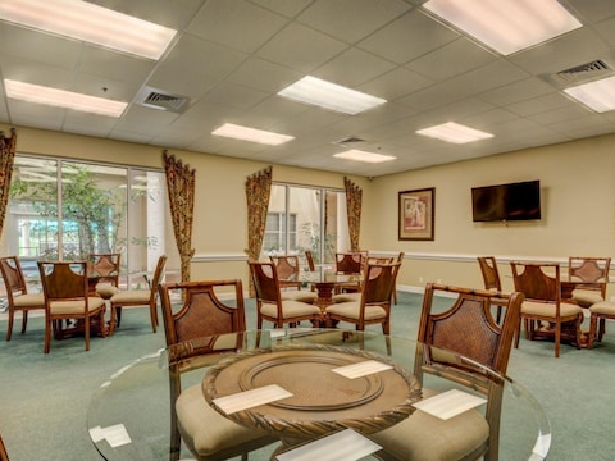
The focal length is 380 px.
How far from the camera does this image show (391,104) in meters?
4.24

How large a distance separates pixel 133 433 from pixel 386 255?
7.74 metres

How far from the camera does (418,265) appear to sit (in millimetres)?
8034

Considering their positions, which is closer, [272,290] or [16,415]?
[16,415]

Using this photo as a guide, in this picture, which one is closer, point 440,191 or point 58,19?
point 58,19

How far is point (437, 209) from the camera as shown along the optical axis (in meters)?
7.84

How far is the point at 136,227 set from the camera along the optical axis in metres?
6.10

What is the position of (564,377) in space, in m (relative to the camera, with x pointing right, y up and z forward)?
(2.14, -1.23, 3.30)

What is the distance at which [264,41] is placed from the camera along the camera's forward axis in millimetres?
2851

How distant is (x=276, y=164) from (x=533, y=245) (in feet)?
15.6

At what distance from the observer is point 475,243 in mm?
7251

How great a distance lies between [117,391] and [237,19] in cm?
239

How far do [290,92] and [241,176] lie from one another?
331cm

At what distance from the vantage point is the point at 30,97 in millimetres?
3889

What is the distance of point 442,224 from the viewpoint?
7.76 m

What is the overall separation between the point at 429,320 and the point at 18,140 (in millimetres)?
5657

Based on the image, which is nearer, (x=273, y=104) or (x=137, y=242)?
(x=273, y=104)

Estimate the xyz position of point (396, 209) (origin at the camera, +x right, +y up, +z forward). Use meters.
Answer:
(1.98, 0.48, 8.61)

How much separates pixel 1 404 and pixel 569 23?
186 inches

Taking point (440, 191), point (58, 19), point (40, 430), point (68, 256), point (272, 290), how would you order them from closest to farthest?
point (40, 430), point (58, 19), point (272, 290), point (68, 256), point (440, 191)

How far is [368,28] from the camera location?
271cm

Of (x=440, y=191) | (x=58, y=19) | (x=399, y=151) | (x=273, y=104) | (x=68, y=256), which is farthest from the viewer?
(x=440, y=191)

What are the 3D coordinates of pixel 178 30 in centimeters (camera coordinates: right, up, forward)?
(-94, 146, 266)
